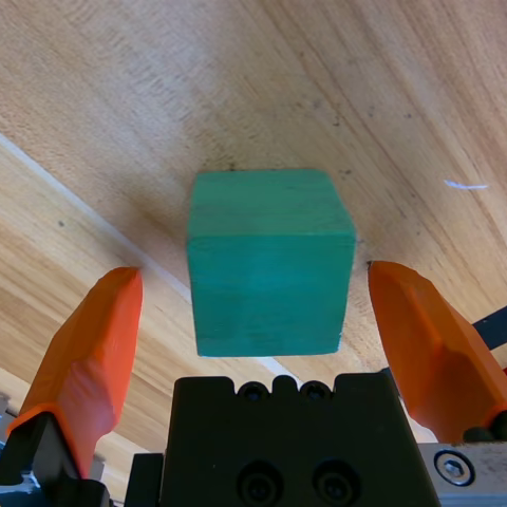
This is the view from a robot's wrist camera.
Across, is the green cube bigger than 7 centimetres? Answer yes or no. no
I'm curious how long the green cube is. 5.5 centimetres
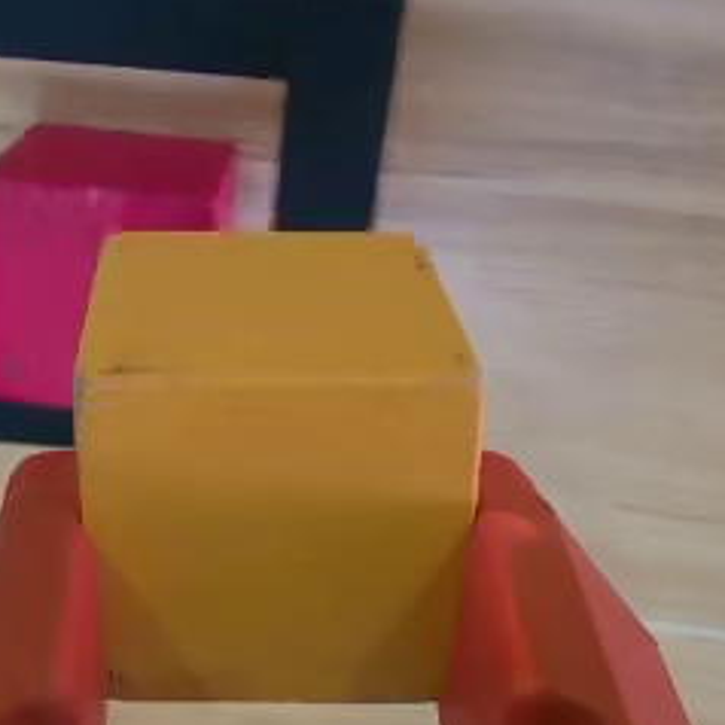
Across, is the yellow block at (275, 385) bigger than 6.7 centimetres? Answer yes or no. no
